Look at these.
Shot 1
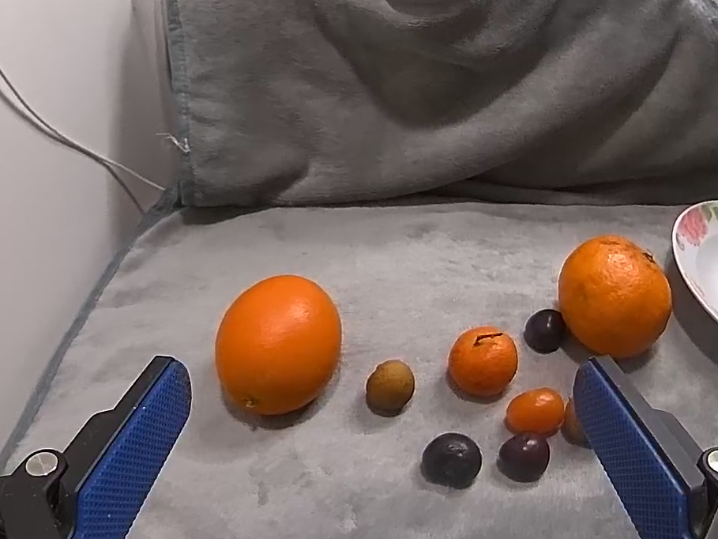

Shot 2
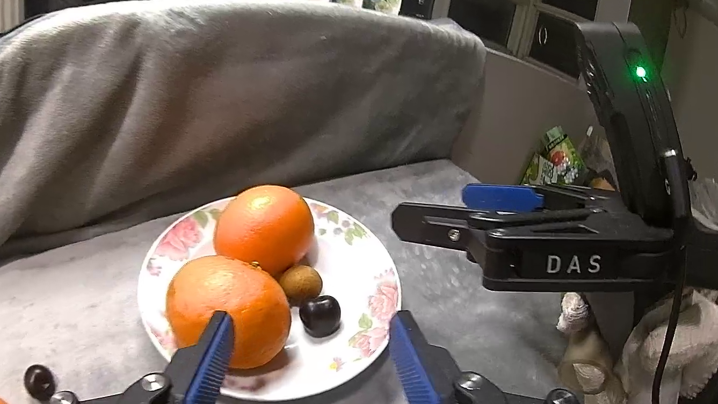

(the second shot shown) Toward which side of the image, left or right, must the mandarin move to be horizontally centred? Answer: right
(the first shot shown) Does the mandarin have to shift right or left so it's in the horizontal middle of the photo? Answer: left
